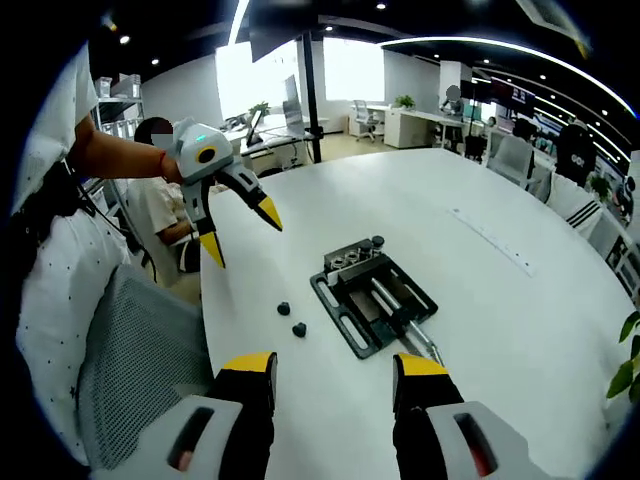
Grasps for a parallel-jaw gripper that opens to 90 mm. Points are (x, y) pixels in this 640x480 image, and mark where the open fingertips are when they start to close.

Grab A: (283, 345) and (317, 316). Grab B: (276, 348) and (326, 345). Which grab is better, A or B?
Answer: A

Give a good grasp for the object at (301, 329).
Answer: [[286, 335], [314, 325]]

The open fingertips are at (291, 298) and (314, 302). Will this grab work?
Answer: No

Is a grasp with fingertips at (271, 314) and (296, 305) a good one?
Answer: Yes

